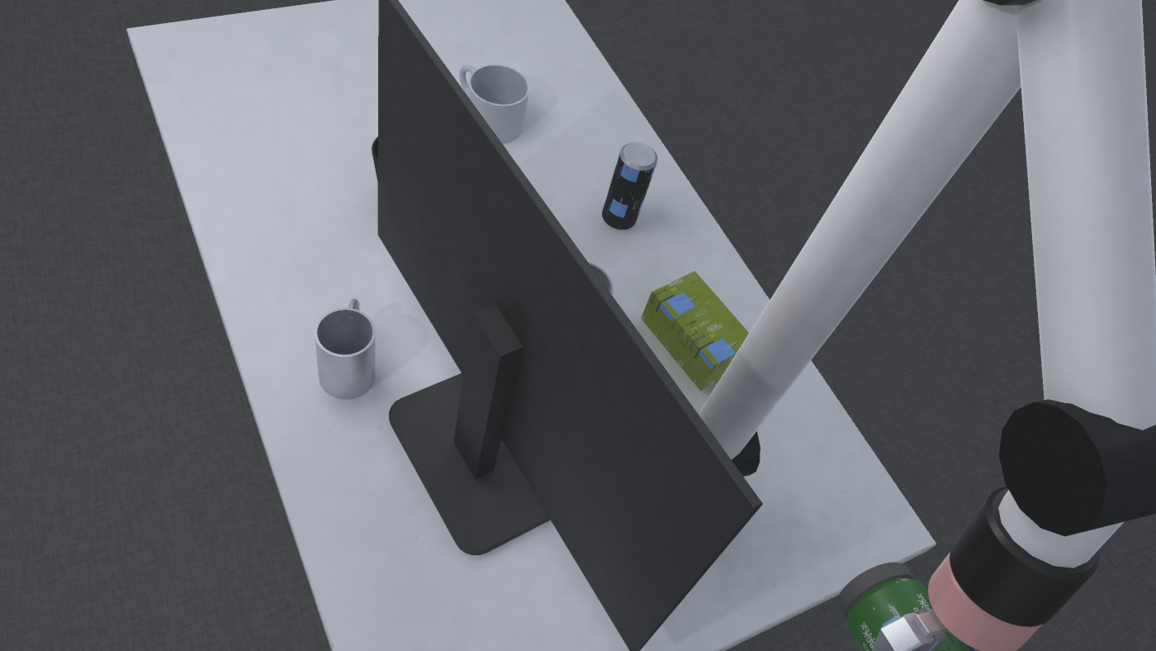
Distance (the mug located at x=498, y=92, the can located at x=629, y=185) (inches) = 12.1
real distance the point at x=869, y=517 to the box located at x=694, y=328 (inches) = 12.7
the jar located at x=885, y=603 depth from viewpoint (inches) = 27.8
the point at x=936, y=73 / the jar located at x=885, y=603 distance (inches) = 15.5
